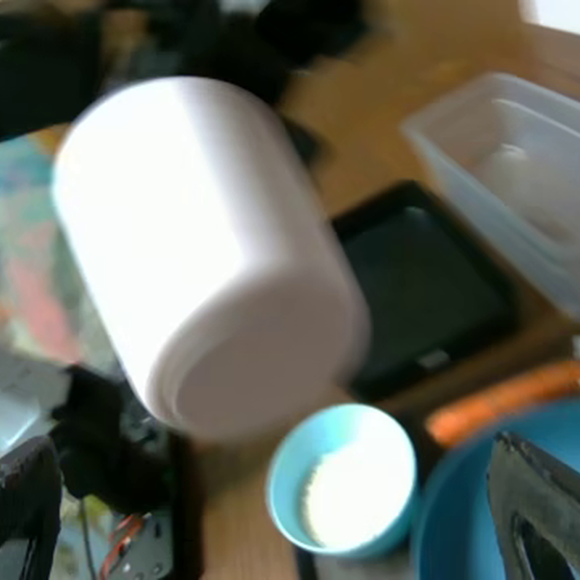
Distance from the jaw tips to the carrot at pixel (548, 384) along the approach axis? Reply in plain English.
That'd be 265 mm.
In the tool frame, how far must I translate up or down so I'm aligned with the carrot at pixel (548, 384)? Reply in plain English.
Move 164 mm down.
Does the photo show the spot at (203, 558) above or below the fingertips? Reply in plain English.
In the photo, the spot at (203, 558) is below the fingertips.
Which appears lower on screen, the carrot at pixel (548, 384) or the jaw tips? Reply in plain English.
The jaw tips are lower in the picture.
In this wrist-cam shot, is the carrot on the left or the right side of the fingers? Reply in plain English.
My answer: right.
